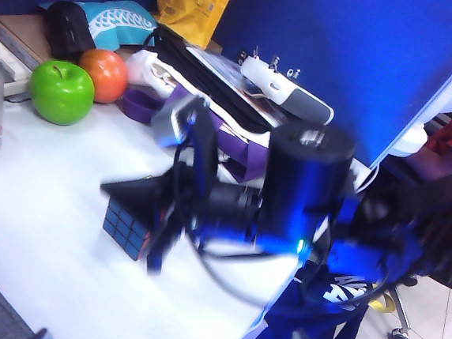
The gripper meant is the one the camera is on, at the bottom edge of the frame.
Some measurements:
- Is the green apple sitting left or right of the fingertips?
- left
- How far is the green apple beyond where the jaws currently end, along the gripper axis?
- roughly 0.391 meters
